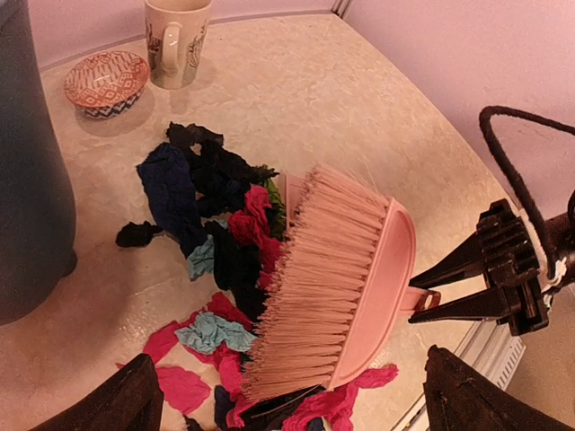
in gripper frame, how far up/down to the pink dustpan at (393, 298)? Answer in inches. 2.0 inches down
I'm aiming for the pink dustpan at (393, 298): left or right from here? Right
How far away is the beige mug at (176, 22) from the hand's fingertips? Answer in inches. Roughly 15.4 inches
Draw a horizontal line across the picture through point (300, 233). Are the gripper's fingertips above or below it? Below
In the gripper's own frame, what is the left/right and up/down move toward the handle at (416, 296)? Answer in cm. 9.6 centimeters to the right, 6.5 centimeters down
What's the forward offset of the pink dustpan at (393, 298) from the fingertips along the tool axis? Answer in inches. Roughly 3.7 inches
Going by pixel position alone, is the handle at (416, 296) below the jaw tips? No
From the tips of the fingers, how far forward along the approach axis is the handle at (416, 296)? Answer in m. Roughly 0.110 meters
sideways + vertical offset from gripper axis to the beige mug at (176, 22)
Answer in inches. 5.4 inches to the left, 6.2 inches up
